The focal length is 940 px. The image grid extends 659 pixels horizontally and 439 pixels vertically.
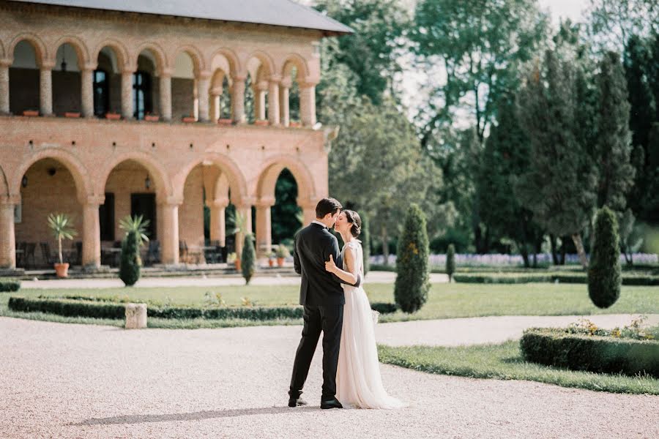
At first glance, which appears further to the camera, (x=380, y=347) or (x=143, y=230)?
(x=143, y=230)

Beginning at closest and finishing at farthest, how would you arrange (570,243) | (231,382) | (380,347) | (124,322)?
(231,382) < (380,347) < (124,322) < (570,243)

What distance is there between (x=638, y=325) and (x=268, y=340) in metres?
5.25

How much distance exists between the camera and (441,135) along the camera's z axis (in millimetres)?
51688

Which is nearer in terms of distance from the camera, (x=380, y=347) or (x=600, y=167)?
(x=380, y=347)

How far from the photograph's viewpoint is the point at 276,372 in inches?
428

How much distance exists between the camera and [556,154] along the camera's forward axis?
3612cm

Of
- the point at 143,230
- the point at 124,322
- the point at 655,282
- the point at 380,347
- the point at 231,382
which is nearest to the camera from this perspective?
the point at 231,382

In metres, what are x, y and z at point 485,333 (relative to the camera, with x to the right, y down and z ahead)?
(2.52, 1.83, 15.12)

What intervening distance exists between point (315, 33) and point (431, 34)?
17.2 meters

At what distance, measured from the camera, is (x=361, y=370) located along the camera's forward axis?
27.8 feet

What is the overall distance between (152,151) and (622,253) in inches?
783

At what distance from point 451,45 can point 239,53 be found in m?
19.4

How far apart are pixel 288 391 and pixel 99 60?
27.4m

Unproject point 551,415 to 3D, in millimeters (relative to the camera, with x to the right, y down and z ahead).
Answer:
(1907, 1681, 8062)

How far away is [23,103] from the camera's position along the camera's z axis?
33.1 meters

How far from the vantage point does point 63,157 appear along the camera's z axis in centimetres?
3086

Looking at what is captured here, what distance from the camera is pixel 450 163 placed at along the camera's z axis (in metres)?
51.5

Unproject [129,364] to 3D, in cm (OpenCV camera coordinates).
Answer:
(-242, 177, 1141)

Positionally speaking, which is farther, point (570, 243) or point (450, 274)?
point (570, 243)

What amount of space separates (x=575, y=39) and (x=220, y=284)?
1091 inches

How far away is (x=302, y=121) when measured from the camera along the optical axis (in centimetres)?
3472

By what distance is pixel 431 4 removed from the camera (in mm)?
50812
